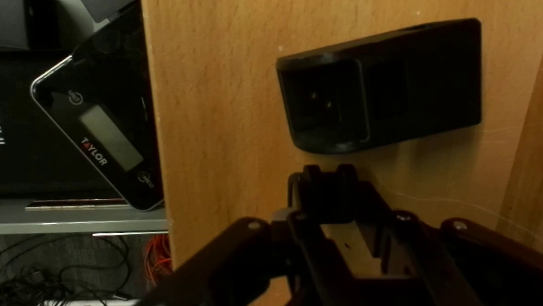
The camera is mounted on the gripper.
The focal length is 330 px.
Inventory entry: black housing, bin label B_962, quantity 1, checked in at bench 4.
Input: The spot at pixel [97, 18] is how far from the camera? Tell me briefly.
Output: Estimated at 27 centimeters.
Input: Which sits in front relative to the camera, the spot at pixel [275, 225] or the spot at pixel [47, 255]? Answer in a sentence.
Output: The spot at pixel [275, 225] is nearer.
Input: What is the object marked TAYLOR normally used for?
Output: It looks like a digital scale, which is used for weighing things.
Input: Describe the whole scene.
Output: A dark gripper reaches in from the bottom over a wooden surface, where a black block-like object with a recess at one end is lying. To the left, beyond the edge of the wood, is a black device with a small display and the word TAYLOR on it. Red and dark cables are visible at the lower left.
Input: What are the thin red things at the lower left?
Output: Cables or wires
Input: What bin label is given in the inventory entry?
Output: B_962
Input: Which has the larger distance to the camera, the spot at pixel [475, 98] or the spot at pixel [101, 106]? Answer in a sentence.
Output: The spot at pixel [101, 106] is the more distant one.
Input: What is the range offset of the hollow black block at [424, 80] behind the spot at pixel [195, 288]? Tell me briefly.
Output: Just about 4 centimeters.
